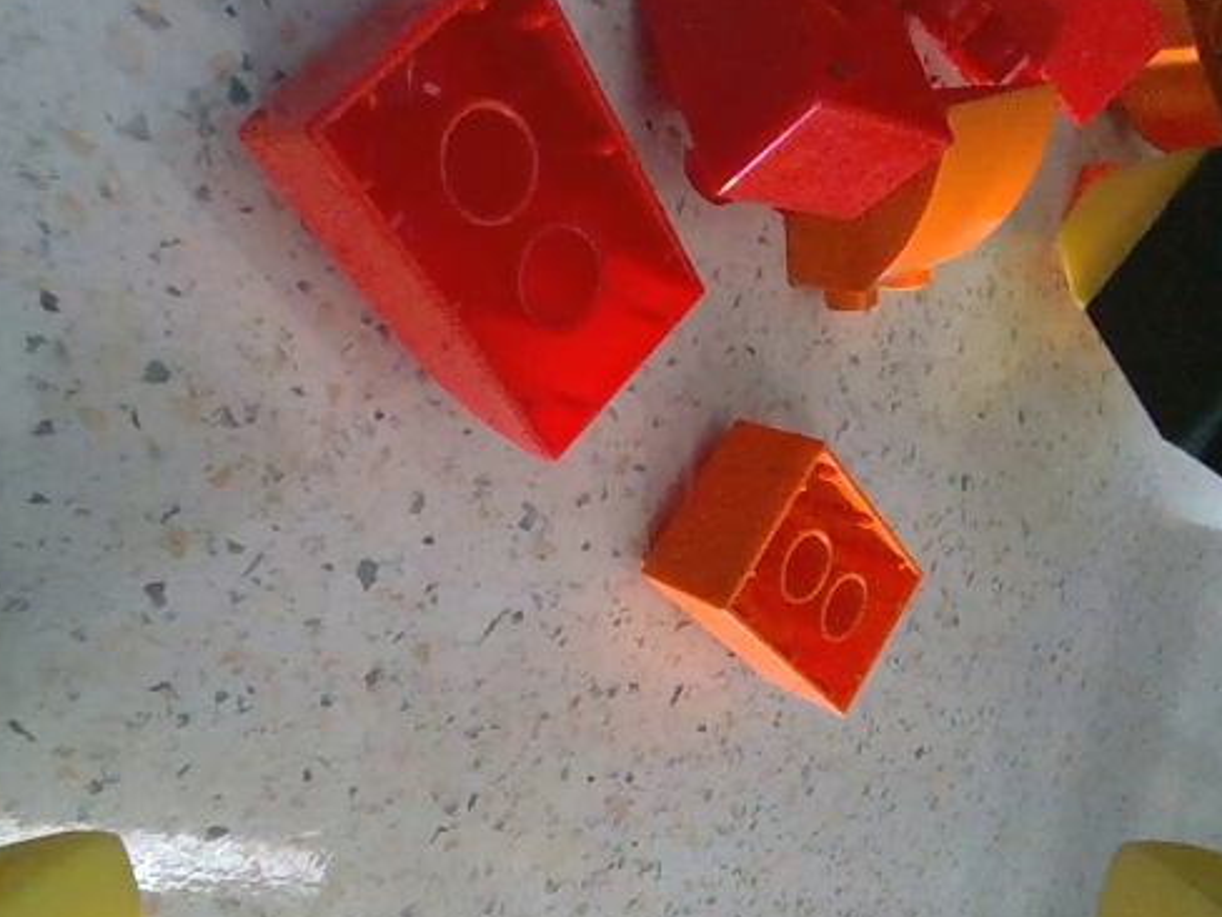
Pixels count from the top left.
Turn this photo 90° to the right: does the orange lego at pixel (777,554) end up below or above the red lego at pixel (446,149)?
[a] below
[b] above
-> a
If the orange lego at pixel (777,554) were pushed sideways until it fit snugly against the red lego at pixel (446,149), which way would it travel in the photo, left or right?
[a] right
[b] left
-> b
